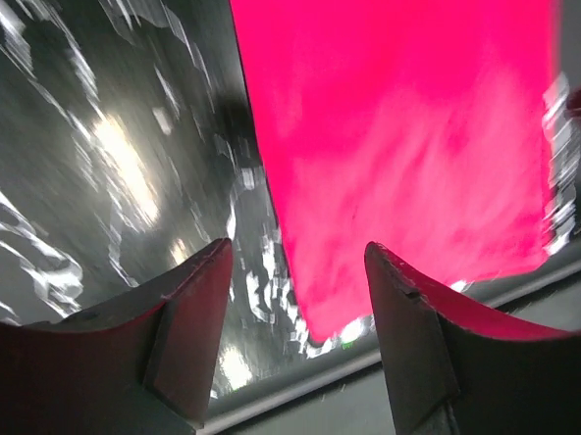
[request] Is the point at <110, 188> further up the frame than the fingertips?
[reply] Yes.
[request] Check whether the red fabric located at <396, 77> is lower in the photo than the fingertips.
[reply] No.
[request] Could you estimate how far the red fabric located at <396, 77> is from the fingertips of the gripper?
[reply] The gap is 13.0 cm.
